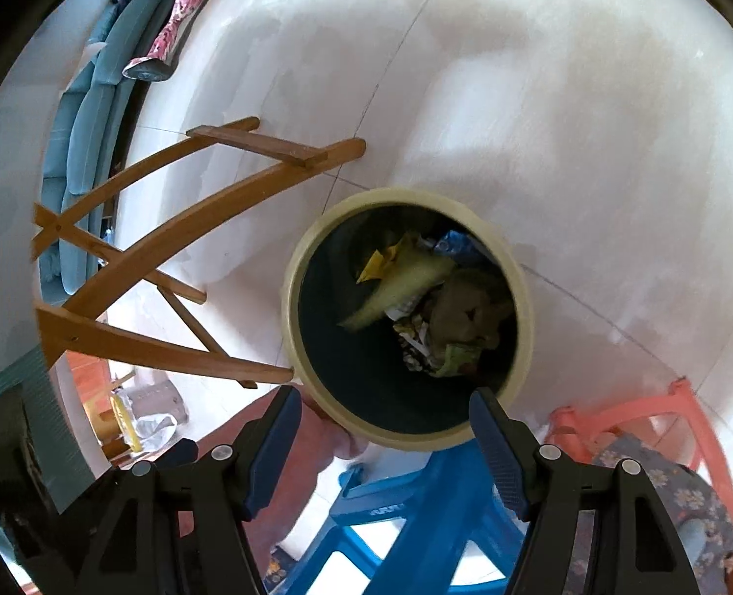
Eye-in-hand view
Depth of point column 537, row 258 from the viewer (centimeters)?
That's 40.2 centimeters.

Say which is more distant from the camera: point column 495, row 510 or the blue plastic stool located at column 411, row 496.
That's the blue plastic stool located at column 411, row 496.

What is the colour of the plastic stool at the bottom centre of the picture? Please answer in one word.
Blue

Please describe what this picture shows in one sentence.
The picture shows a view from above of a round bin containing crumpled wrappers and other rubbish on a tiled floor, with furniture around it and black gripper fingers at the lower edge.

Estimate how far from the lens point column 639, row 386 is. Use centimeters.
About 33.2 centimeters from the camera.

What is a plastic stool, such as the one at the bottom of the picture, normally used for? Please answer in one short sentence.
It is normally used for sitting on.

